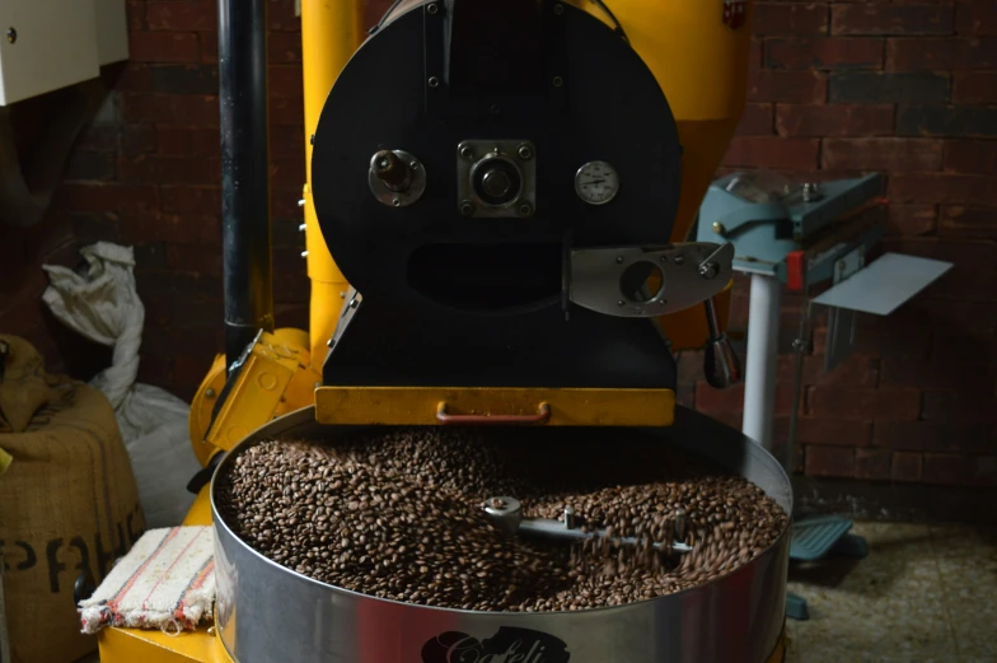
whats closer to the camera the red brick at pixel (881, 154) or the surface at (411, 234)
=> the surface at (411, 234)
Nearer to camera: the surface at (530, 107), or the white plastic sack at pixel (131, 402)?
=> the surface at (530, 107)
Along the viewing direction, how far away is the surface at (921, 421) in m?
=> ~3.89m
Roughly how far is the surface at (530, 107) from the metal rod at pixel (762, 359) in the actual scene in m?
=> ~1.43m
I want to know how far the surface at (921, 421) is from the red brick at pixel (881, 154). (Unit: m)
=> ~0.62m
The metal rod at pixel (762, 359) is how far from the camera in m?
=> ~3.54m
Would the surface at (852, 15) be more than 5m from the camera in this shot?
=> nope
